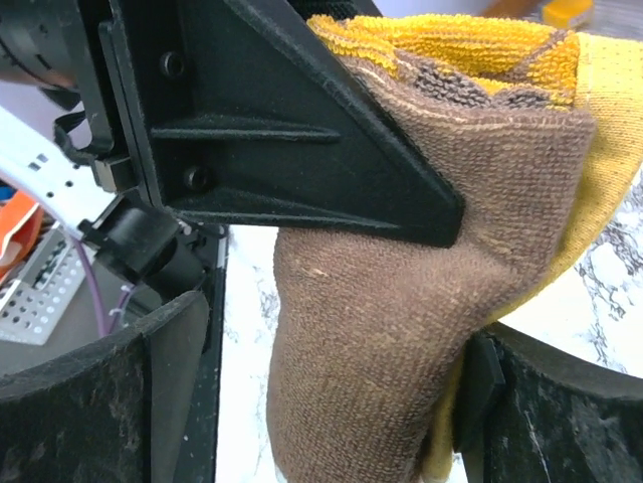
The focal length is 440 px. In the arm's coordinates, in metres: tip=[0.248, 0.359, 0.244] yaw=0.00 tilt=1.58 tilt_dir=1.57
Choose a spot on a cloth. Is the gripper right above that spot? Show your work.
Cloth: at (518, 98)
Going straight down, the gripper lands at: (316, 298)
Error right in the image ~ 0.069 m
Error up in the image ~ -0.004 m
Image right, in the arm's axes = (cos(yaw), sin(yaw)) = (cos(0.00), sin(0.00)) = (1.000, 0.000)
Image up, in the arm's axes = (-sin(yaw), cos(yaw)) = (0.000, 1.000)
Move = error right * image right + error up * image up = 0.069 * (1.000, 0.000) + (-0.004) * (0.000, 1.000) = (0.069, -0.004) m
New position = tip + move = (0.248, 0.359) + (0.069, -0.004) = (0.317, 0.355) m
Length of the move = sqrt(0.069**2 + (-0.004)**2) = 0.069 m
Lined up (within 0.02 m)? 0.069 >= 0.02, so no
